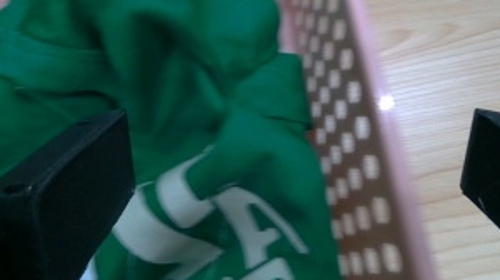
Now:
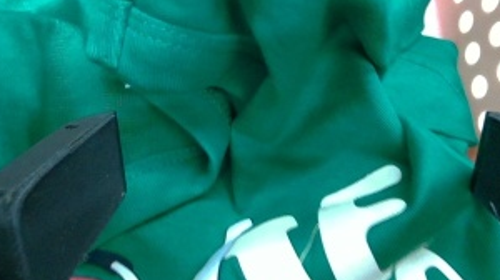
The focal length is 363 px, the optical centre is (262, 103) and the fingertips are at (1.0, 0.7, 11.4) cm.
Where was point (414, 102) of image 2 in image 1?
[264, 97]
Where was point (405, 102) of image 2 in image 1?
[259, 98]
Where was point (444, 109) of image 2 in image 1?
[285, 101]
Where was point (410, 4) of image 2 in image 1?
[257, 28]
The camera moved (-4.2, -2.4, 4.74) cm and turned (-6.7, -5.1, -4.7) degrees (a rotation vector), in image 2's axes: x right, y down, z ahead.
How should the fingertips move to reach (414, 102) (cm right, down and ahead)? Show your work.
In image 1: (264, 97)
Lens distortion: small
With the camera's turn undone = (264, 97) rotated by (6.7, 5.1, 4.7) degrees = (299, 56)
Parallax in x = 299 - 414 = -115 px
Pixels from centre = 299 - 262 = 37 px
Depth = (focal length * move right - pixels from centre * move ahead) / parallax = (363 * (-4.2) - 37 * 4.74) / (-115) = (-1524.6 - 175.38) / (-115) = -1699.98 / (-115) = 14.8 cm
Right of the camera = (x - centre x) * depth / focal length = (414 - 262) * 14.8 / 363 = 6.2 cm
Down from the camera = (y - centre y) * depth / focal length = (102 - 103) * 14.8 / 363 = 0.0 cm
Offset = (right, down, depth) - fingertips = (6.2, 0.0, 14.8) - (1.0, 0.7, 11.4) = (5.2, -0.7, 3.4) cm
Would closing now pinch that exact spot? no
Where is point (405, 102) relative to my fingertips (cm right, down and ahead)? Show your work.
In image 1: (259, 98)
Lens distortion: small
With the camera's turn undone = (259, 98) rotated by (6.7, 5.1, 4.7) degrees = (294, 56)
Parallax in x = 294 - 405 = -111 px
Pixels from centre = 294 - 262 = 32 px
Depth = (focal length * move right - pixels from centre * move ahead) / parallax = (363 * (-4.2) - 32 * 4.74) / (-111) = (-1524.6 - 151.68) / (-111) = -1676.28 / (-111) = 15.1 cm
Right of the camera = (x - centre x) * depth / focal length = (405 - 262) * 15.1 / 363 = 5.9 cm
Down from the camera = (y - centre y) * depth / focal length = (102 - 103) * 15.1 / 363 = 0.0 cm
Offset = (right, down, depth) - fingertips = (5.9, 0.0, 15.1) - (1.0, 0.7, 11.4) = (4.9, -0.7, 3.7) cm
Would closing now pinch that exact spot? no
